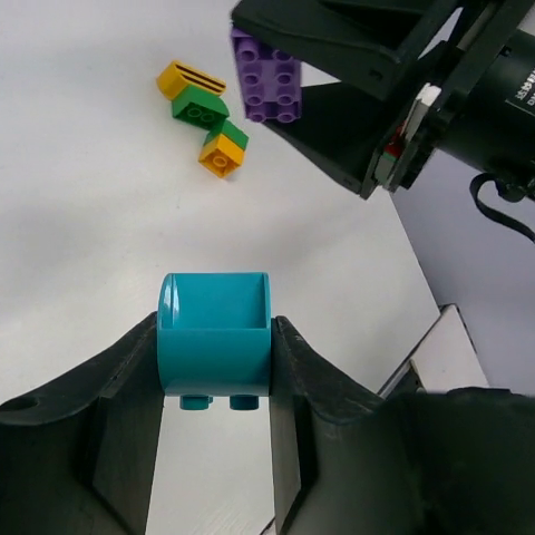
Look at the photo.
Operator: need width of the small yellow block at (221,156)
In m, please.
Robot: Close to 0.038 m.
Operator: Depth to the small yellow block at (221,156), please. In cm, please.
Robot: 41.7 cm.
